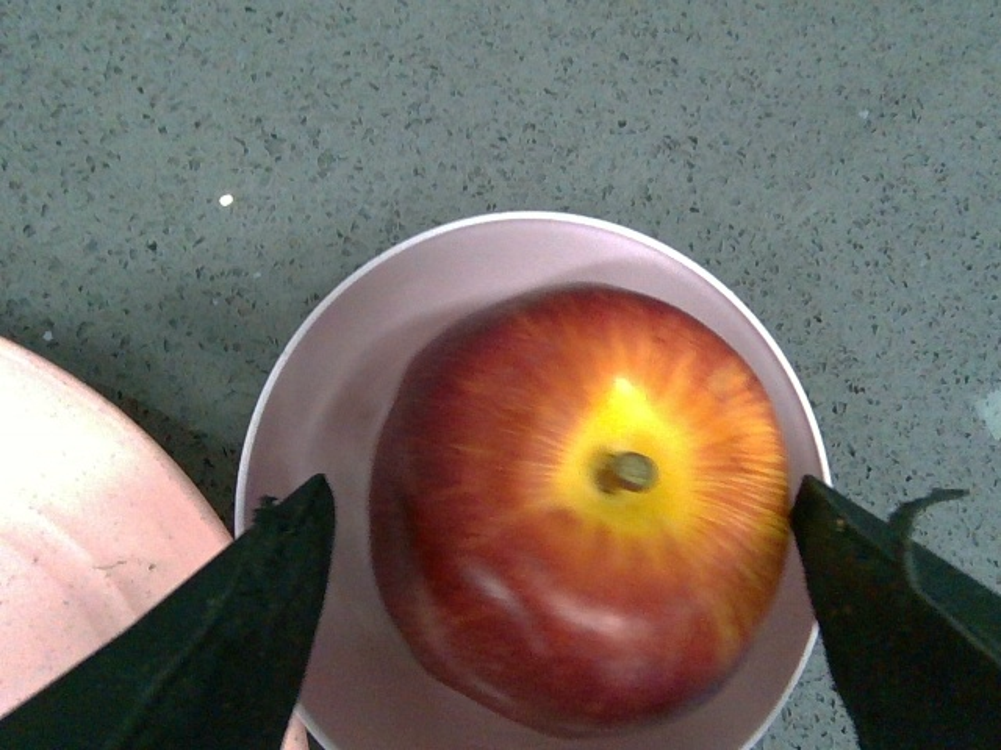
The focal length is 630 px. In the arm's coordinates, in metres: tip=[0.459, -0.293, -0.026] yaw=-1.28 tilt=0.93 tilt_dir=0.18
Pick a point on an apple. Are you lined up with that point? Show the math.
Apple: pixel (587, 500)
Going straight down, the gripper lands at: (562, 497)
Error right in the image ≈ 0.001 m
Error up in the image ≈ -0.002 m
Image right, in the arm's axes = (cos(yaw), sin(yaw)) = (cos(-1.28), sin(-1.28)) = (0.287, -0.958)
Image up, in the arm's axes = (-sin(yaw), cos(yaw)) = (0.958, 0.287)
Move = error right · image right + error up · image up = 0.001 · (0.287, -0.958) + (-0.002) · (0.958, 0.287) = (-0.002, -0.002) m
Goal = tip + move = (0.459, -0.293) + (-0.002, -0.002) = (0.457, -0.295) m
Length of the move = √((-0.002)² + (-0.002)²) = 0.003 m
Lined up (within 0.02 m)? 0.003 < 0.02, so yes
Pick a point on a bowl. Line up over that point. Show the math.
Bowl: pixel (346, 407)
Going straight down, the gripper lands at: (562, 497)
Error right in the image ≈ -0.039 m
Error up in the image ≈ 0.023 m
Image right, in the arm's axes = (cos(yaw), sin(yaw)) = (cos(-1.28), sin(-1.28)) = (0.287, -0.958)
Image up, in the arm's axes = (-sin(yaw), cos(yaw)) = (0.958, 0.287)
Move = error right · image right + error up · image up = -0.039 · (0.287, -0.958) + 0.023 · (0.958, 0.287) = (0.011, 0.044) m
Goal = tip + move = (0.459, -0.293) + (0.011, 0.044) = (0.470, -0.249) m
Length of the move = √(0.011² + 0.044²) = 0.045 m
Lined up already (within 0.02 m)? 0.045 ≥ 0.02, so no
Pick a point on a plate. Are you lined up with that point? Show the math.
Plate: pixel (78, 547)
Going straight down, the gripper lands at: (562, 497)
Error right in the image ≈ -0.093 m
Error up in the image ≈ -0.005 m
Image right, in the arm's axes = (cos(yaw), sin(yaw)) = (cos(-1.28), sin(-1.28)) = (0.287, -0.958)
Image up, in the arm's axes = (-sin(yaw), cos(yaw)) = (0.958, 0.287)
Move = error right · image right + error up · image up = -0.093 · (0.287, -0.958) + (-0.005) · (0.958, 0.287) = (-0.031, 0.088) m
Goal = tip + move = (0.459, -0.293) + (-0.031, 0.088) = (0.428, -0.205) m
Length of the move = √((-0.031)² + 0.088²) = 0.093 m
Lined up (within 0.02 m)? 0.093 ≥ 0.02, so no
